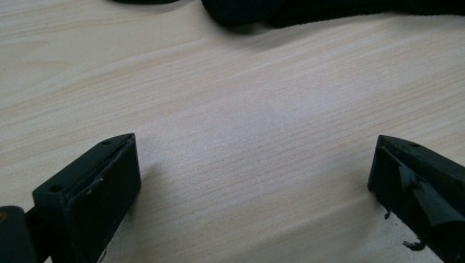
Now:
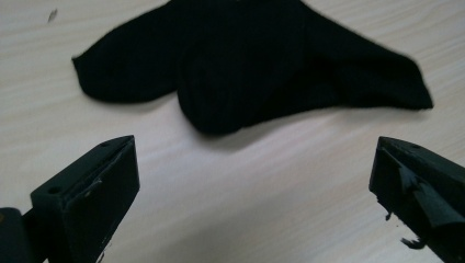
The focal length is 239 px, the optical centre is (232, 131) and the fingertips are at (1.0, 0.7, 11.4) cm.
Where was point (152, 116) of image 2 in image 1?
[172, 14]
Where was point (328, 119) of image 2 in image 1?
[377, 25]
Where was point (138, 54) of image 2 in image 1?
out of view
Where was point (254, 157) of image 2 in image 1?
[286, 56]
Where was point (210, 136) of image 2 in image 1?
[234, 33]
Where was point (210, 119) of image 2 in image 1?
[234, 12]
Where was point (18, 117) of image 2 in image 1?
[27, 12]
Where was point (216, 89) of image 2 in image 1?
out of view
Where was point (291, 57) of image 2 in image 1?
out of view
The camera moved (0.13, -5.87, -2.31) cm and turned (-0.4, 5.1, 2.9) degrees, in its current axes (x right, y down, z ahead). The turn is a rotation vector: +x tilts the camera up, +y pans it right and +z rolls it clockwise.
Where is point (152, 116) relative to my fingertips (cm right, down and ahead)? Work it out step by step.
Match in image 1: (172, 14)
Lens distortion: small
With the camera's turn undone = (172, 14) rotated by (0.4, -5.1, -2.9) degrees = (142, 12)
Shift in y = 12 - 116 = -104 px
Pixels from centre = 12 - 131 = -119 px
Depth = (focal length * move down - pixels from centre * move ahead) / shift = (239 * (-5.87) - (-119) * (-2.31)) / (-104) = (-1402.93 - 274.89) / (-104) = -1677.82 / (-104) = 16.1 cm
Right of the camera = (x - centre x) * depth / focal length = (152 - 232) * 16.1 / 239 = -5.4 cm
Down from the camera = (y - centre y) * depth / focal length = (116 - 131) * 16.1 / 239 = -1.0 cm
From the fingertips = (right, down, depth) - fingertips = (-5.4, -1.0, 16.1) - (1.0, 0.7, 11.4) = (-6.4, -1.7, 4.7) cm
Between the fingers? no
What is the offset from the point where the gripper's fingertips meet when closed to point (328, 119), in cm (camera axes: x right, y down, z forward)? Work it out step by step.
Match in image 1: (377, 25)
Lens distortion: small
With the camera's turn undone = (377, 25) rotated by (0.4, -5.1, -2.9) degrees = (344, 22)
Shift in y = 22 - 119 = -97 px
Pixels from centre = 22 - 131 = -109 px
Depth = (focal length * move down - pixels from centre * move ahead) / shift = (239 * (-5.87) - (-109) * (-2.31)) / (-97) = (-1402.93 - 251.79) / (-97) = -1654.72 / (-97) = 17.1 cm
Right of the camera = (x - centre x) * depth / focal length = (328 - 232) * 17.1 / 239 = 6.9 cm
Down from the camera = (y - centre y) * depth / focal length = (119 - 131) * 17.1 / 239 = -0.9 cm
From the fingertips = (right, down, depth) - fingertips = (6.9, -0.9, 17.1) - (1.0, 0.7, 11.4) = (5.9, -1.6, 5.7) cm
Between the fingers? no
